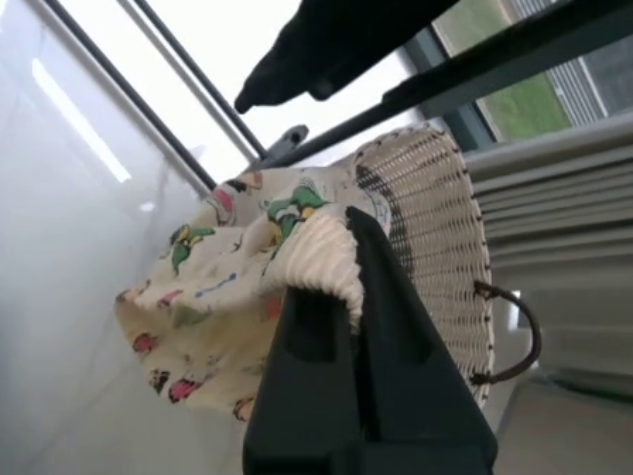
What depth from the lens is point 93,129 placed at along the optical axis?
76.0 cm

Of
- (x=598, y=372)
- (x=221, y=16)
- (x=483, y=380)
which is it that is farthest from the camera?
(x=598, y=372)

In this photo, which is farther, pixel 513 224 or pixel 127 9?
pixel 513 224

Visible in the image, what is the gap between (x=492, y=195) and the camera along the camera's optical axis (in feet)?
3.843

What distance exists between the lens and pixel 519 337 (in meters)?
1.410

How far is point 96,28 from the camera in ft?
2.577

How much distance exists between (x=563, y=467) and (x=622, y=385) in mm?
289

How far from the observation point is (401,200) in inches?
30.12

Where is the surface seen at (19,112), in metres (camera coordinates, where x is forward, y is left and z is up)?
(0.693, 0.466, 0.196)

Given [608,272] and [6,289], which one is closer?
[6,289]

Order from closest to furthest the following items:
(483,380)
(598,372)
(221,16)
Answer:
(483,380), (221,16), (598,372)

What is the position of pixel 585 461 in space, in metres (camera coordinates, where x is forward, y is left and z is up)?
(1.185, -0.689, -0.574)

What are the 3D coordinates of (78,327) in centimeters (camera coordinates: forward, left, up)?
(71.8, 38.2, -14.4)

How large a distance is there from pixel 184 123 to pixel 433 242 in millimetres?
509

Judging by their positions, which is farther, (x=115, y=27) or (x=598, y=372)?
(x=598, y=372)

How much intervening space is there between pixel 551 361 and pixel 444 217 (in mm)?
930

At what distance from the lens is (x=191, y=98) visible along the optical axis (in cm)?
88.1

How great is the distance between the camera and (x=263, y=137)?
1009 millimetres

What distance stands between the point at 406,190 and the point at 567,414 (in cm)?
96.5

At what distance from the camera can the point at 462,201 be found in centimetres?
69.6

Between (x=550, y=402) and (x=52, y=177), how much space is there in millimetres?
1393

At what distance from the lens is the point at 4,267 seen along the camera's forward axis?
0.660m

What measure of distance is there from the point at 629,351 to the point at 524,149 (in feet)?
2.058
